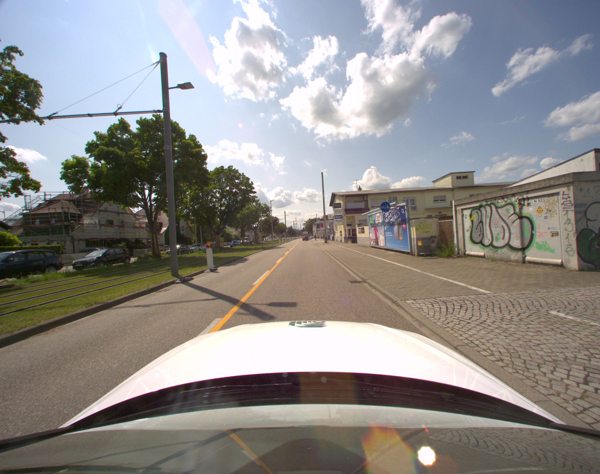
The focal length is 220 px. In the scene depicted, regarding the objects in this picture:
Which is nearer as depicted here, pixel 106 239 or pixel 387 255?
pixel 387 255

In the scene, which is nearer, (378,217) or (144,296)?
(144,296)

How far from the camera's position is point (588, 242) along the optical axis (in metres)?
6.22

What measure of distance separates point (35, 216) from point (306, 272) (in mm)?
39570

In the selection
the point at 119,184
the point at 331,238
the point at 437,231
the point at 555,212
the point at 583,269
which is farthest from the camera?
the point at 331,238

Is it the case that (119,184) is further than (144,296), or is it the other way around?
(119,184)

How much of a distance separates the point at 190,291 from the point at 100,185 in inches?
700

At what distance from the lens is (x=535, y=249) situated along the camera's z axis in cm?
730

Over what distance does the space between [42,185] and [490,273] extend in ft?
73.0

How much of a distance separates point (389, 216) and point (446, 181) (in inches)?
1123

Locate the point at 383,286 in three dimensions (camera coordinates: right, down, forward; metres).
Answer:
(2.23, 1.41, 6.27)

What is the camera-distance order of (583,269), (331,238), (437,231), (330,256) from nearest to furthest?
1. (583,269)
2. (437,231)
3. (330,256)
4. (331,238)

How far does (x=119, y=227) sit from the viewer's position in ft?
114

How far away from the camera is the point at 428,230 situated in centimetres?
1227

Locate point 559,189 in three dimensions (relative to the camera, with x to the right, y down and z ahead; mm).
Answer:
(7371, -1313, 6484)

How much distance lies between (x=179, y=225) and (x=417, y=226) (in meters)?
53.5

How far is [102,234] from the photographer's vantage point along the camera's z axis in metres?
32.1

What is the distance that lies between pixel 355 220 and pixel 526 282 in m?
29.0

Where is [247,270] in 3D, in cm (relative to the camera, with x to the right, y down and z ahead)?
(-273, 164, 1085)

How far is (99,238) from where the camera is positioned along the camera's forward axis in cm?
3160

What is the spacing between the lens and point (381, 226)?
17.0 m

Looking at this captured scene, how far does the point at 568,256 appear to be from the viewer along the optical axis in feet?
20.9

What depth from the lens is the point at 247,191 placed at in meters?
37.8
